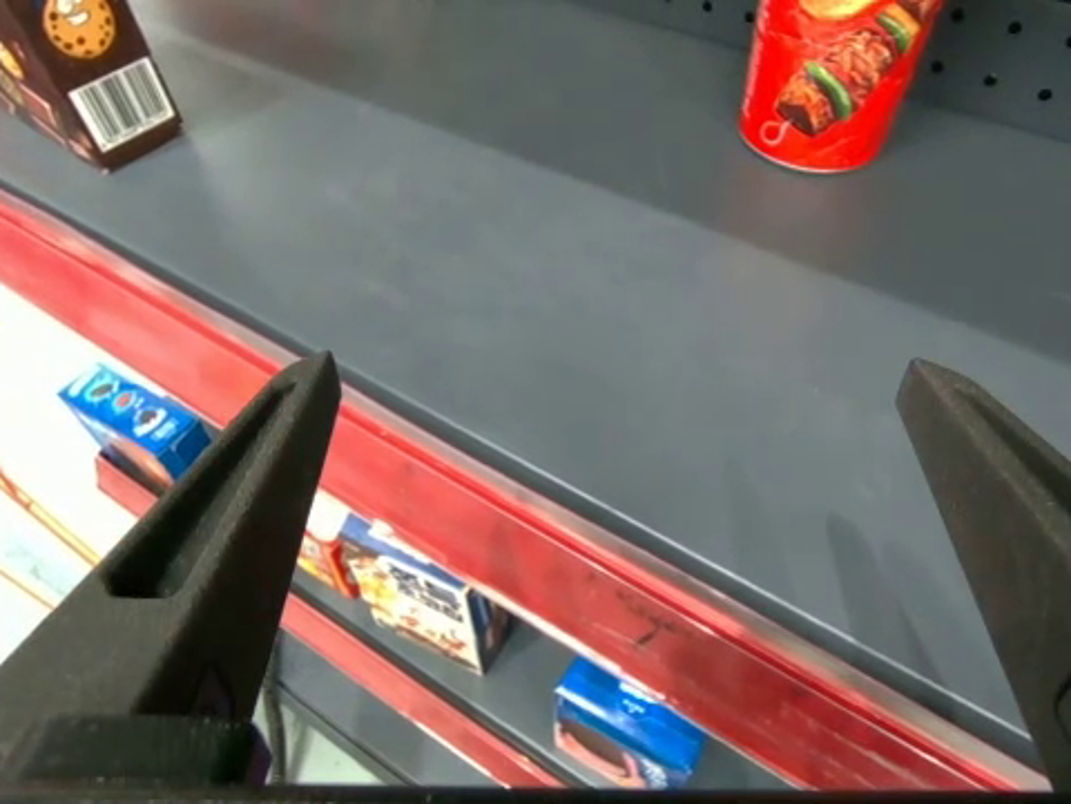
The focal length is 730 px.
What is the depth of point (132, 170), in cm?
28.7
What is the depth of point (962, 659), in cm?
17.8
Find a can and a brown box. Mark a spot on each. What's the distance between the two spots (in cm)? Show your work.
Can: at (835, 52), depth ≈ 26.8 cm
Brown box: at (63, 52), depth ≈ 26.2 cm
Gap across the image ≈ 28.3 cm
Depth gap = 26.8 − 26.2 = 0.6 cm
Total distance = √(gap across the image² + depth gap²) = √(28.3² + 0.6²) = 28.3 cm
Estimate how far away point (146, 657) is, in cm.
6.7
